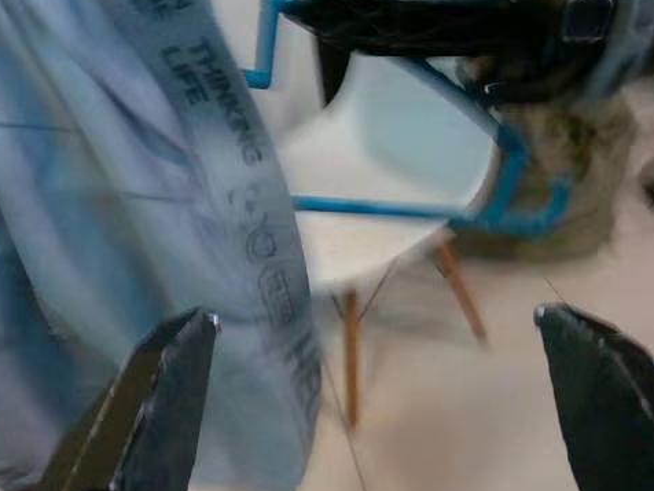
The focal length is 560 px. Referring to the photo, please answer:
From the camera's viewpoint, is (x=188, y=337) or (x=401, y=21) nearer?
(x=188, y=337)

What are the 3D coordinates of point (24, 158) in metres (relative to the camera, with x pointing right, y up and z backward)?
(-0.122, 0.035, -0.226)

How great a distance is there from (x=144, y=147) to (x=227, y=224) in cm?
4.9

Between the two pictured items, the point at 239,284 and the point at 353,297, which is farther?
the point at 353,297

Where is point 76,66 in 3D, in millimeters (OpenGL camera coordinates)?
(-95, 67, -211)

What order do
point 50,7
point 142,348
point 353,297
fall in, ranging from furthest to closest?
point 353,297, point 50,7, point 142,348

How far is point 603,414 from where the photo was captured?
8.5 cm

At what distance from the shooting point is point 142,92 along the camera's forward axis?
0.220 metres

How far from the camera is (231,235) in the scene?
25.5cm

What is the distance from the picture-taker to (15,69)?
0.700 feet

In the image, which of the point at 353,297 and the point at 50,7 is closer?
the point at 50,7

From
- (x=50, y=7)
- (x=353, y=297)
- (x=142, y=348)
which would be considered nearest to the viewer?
(x=142, y=348)

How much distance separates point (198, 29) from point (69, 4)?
4.7cm

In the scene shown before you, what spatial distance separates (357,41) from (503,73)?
5.8 cm

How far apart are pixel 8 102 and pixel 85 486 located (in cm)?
19.7

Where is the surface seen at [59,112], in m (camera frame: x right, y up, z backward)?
(-0.106, 0.053, -0.222)

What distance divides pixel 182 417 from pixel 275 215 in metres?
0.179

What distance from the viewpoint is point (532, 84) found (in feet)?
0.695

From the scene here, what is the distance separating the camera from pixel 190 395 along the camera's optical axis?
3.67 inches

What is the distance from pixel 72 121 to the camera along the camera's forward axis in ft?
0.733

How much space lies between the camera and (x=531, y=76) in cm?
21.0

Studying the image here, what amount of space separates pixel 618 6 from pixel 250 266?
18.0 cm

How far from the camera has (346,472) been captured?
3.038ft
